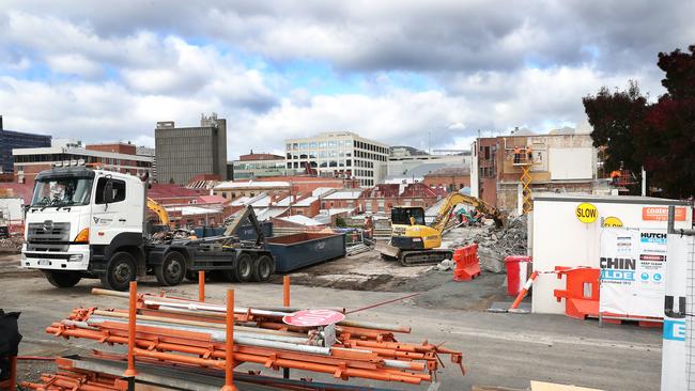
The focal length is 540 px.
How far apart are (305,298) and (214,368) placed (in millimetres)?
9499

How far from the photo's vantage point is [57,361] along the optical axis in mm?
6527

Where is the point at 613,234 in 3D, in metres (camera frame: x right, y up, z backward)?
(5.67, -0.83, -11.55)

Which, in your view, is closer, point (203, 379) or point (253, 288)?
point (203, 379)

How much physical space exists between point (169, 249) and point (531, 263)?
413 inches

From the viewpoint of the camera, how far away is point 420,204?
77.8m

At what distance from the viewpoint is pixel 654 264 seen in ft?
37.1

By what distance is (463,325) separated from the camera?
11.4m

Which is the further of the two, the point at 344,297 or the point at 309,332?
the point at 344,297

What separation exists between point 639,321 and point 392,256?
1411cm

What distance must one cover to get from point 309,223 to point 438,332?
3209 centimetres

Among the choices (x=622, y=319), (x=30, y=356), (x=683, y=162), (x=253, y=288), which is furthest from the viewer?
(x=253, y=288)

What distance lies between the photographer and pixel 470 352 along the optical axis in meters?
9.28

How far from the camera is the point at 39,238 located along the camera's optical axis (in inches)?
554

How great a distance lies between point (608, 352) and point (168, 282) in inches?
482

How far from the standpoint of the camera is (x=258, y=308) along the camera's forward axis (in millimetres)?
6906

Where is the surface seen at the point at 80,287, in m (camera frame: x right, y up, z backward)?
(-7.96, -2.76, -16.16)

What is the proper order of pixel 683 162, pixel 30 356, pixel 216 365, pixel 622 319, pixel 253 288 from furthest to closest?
pixel 253 288, pixel 683 162, pixel 622 319, pixel 30 356, pixel 216 365

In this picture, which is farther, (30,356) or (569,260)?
(569,260)

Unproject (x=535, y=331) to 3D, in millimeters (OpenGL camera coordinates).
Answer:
(3774, -2742, -10891)

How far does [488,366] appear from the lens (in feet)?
27.6

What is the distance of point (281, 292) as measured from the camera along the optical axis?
16.6 meters

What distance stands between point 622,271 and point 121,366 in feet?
32.4
